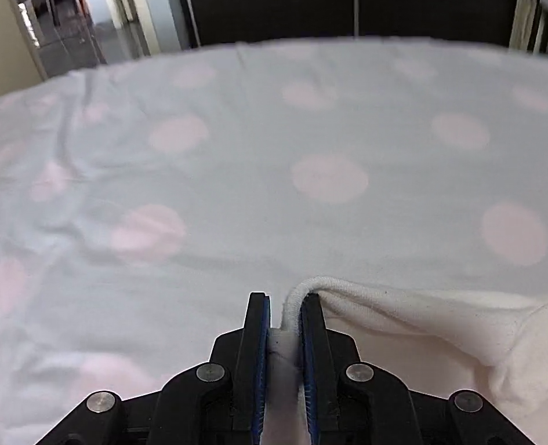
Check whether the distance from the camera to the point at (409, 270) is below 50 cm.
A) Yes
B) No
A) Yes
How far does the point at (95, 190) lie from the point of view of this shot?
A) 17.2 cm
B) 8.3 cm
C) 35.4 cm
C) 35.4 cm
Pick the nearer of the point at (423, 19) and the point at (463, 83).
A) the point at (463, 83)
B) the point at (423, 19)
A) the point at (463, 83)
Check whether the distance from the camera to the point at (156, 403) exceeds 3 cm.
A) No
B) Yes
B) Yes
depth from camera for the point at (331, 37)
A) 310.4 cm
B) 204.5 cm
C) 471.1 cm
D) 134.8 cm
D) 134.8 cm
what's the real distance the point at (417, 80) to the point at (423, 19)
A) 108.2 cm
B) 196.2 cm
A) 108.2 cm
